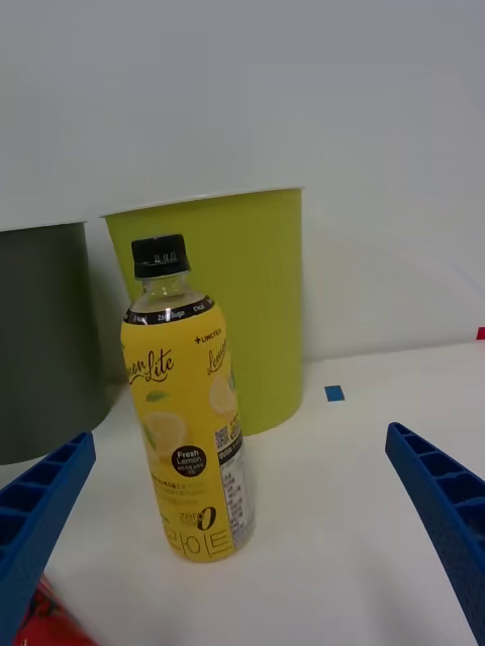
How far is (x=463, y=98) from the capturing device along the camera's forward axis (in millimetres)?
451

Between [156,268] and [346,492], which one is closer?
[156,268]

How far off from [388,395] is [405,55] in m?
0.381

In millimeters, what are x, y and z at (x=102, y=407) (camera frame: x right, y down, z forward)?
(-165, 99, 470)

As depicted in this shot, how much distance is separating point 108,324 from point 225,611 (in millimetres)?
406

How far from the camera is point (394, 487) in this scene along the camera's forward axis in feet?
0.981

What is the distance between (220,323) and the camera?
229 mm

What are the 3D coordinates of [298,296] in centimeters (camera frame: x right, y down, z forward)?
(5.7, -2.8, 39.8)

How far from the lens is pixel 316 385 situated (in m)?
0.482

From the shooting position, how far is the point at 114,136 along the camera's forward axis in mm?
473

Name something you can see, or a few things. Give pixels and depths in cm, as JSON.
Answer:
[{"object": "red can", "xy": [45, 616], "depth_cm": 18.0}, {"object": "gray bin", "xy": [45, 343], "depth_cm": 39.3}, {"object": "yellow plastic bottle", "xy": [193, 434], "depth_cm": 22.5}, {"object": "light green bin", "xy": [258, 303], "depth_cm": 35.6}]

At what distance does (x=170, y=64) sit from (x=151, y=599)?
1.669 feet

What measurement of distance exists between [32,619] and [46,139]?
19.14 inches

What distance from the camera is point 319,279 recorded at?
1.727ft

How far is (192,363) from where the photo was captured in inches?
8.44

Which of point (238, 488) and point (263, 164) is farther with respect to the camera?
point (263, 164)

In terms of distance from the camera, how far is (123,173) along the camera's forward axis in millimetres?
487

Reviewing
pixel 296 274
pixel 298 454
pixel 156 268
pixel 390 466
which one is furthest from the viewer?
pixel 296 274
